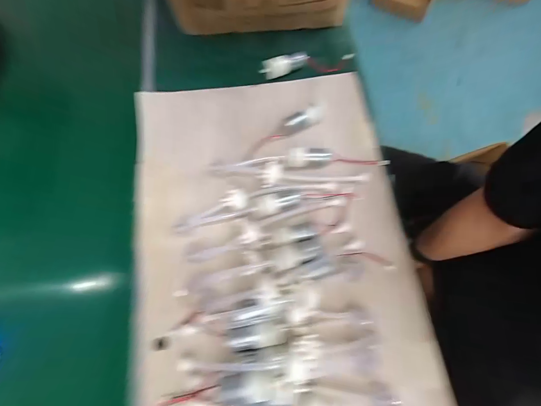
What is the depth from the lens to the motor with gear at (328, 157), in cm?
33.8
